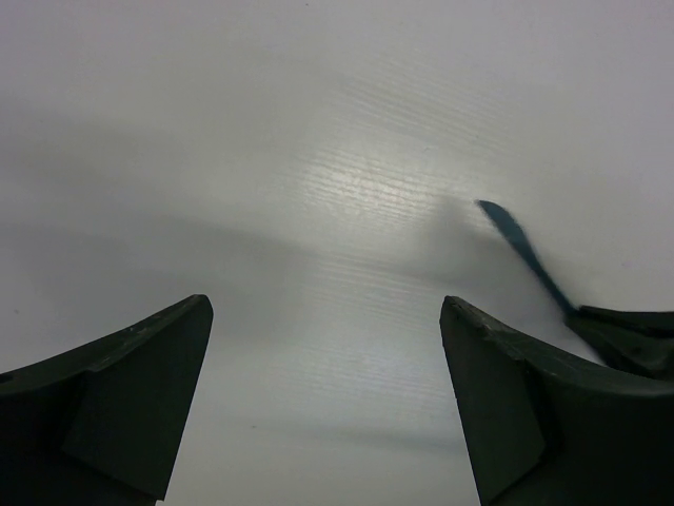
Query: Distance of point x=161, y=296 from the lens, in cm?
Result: roughly 25.3 centimetres
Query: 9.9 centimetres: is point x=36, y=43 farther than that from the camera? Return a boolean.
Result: true
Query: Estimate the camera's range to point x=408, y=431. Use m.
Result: roughly 0.307 metres
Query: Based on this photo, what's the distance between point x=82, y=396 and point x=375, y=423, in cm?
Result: roughly 25.4 centimetres
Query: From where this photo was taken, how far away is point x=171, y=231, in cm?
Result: roughly 24.7 centimetres
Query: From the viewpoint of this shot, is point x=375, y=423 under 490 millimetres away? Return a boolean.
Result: true
